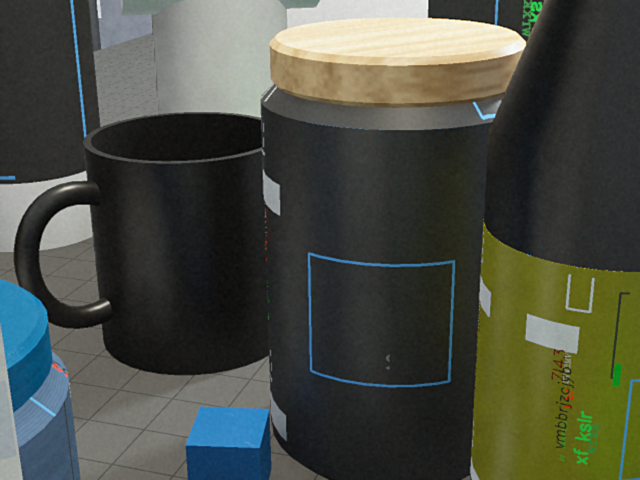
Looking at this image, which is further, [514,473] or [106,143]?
[106,143]

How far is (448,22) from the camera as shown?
338 mm

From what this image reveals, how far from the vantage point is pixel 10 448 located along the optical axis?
0.155 meters

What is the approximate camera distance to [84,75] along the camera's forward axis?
0.541m

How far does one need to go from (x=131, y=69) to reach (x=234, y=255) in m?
0.699

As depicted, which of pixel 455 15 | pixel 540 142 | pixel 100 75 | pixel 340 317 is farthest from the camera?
pixel 100 75

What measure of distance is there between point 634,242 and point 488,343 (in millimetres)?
50

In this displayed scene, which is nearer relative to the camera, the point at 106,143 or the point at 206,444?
the point at 206,444

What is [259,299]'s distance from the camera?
412mm

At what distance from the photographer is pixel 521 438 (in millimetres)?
241

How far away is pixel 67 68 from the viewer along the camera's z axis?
527mm

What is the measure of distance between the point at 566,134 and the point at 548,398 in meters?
0.064

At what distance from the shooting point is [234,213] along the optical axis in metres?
0.391

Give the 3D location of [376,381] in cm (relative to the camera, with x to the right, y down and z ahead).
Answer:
(1.8, 4.5, 30.9)

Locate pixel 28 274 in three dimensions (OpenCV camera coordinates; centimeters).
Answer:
(-11.7, 1.4, 38.8)

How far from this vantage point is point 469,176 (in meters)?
0.288

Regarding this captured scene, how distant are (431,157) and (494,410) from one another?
0.254ft
